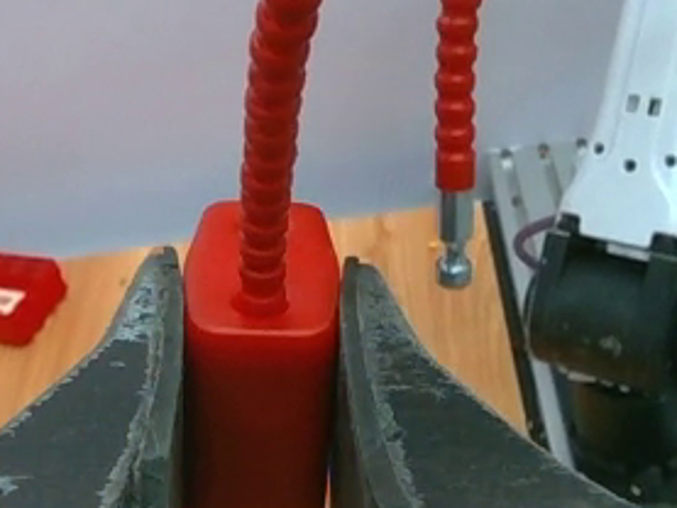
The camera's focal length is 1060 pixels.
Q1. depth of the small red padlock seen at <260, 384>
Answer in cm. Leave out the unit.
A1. 11.8

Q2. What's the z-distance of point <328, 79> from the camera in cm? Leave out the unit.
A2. 81.7

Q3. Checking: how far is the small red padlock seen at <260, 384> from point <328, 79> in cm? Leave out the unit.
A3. 71.5

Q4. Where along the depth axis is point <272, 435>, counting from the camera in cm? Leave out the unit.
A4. 12.2

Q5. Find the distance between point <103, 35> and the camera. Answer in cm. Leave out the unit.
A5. 79.0

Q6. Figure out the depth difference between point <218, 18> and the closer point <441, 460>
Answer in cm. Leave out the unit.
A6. 69.7

